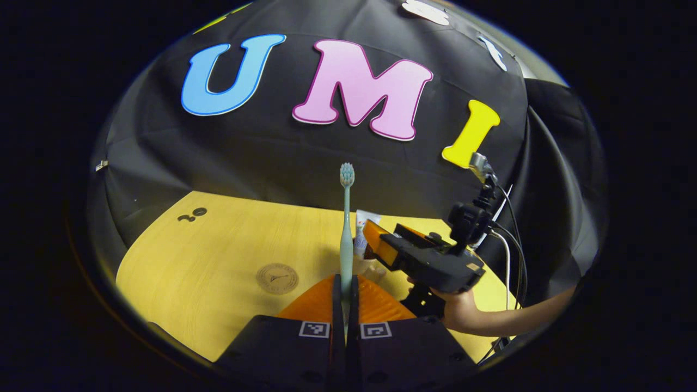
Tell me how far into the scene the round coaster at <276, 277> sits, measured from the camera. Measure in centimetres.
31.7
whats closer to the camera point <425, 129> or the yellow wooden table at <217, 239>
yellow wooden table at <217, 239>
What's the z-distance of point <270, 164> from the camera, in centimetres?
49.0
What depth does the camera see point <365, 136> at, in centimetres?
47.2
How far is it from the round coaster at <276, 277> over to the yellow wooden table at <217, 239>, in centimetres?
20.8
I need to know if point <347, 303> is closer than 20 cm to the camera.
yes
